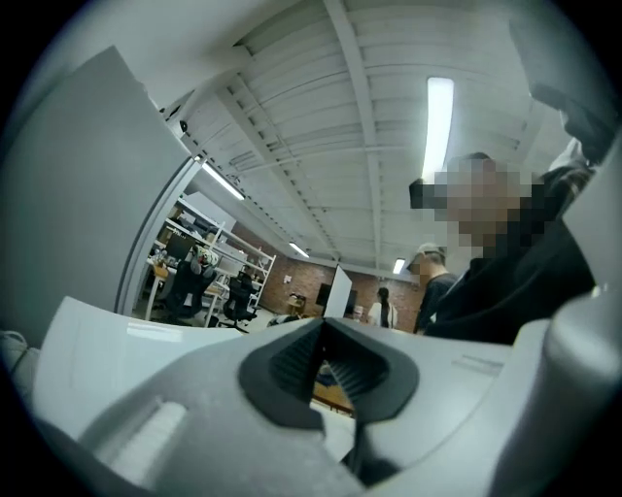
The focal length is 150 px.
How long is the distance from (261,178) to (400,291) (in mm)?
4864

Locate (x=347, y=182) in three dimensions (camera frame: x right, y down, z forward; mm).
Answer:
(473, -954, 2074)

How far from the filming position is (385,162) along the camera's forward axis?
5.120 ft

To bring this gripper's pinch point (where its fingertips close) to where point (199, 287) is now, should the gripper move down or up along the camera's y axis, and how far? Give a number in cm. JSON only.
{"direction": "down", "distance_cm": 46.5}

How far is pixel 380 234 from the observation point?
2917 millimetres

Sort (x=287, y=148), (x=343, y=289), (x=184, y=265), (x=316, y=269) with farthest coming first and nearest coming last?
(x=316, y=269)
(x=343, y=289)
(x=287, y=148)
(x=184, y=265)

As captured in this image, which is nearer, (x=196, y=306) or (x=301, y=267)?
(x=196, y=306)

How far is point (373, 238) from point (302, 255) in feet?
8.92

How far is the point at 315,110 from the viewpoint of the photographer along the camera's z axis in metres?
1.22

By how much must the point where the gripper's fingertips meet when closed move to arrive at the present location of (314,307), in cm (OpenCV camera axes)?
(-5.9, 198.0, 443.9)

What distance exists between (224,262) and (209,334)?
4310 mm

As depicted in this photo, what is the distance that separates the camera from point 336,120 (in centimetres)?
127.8

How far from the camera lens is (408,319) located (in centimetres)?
368.9

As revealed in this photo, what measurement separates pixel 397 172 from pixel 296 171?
4.853ft

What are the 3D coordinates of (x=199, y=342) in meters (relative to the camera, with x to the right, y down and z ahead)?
(-0.269, 0.225, 0.248)

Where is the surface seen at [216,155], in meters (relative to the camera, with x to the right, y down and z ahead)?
(-1.857, -1.671, 2.160)

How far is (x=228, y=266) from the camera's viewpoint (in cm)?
390.2

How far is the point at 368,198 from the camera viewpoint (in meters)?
2.26

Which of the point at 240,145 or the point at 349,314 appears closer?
the point at 240,145

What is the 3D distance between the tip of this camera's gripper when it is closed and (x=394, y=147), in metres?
1.66

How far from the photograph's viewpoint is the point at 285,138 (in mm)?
1643

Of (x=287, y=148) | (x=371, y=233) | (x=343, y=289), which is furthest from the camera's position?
(x=371, y=233)

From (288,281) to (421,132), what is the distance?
16.754 feet

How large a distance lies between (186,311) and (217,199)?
2.49 meters

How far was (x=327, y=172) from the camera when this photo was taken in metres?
2.02

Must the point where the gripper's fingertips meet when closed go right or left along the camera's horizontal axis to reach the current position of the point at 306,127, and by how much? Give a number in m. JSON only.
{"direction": "left", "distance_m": 0.118}

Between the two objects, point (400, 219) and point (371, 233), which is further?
point (371, 233)
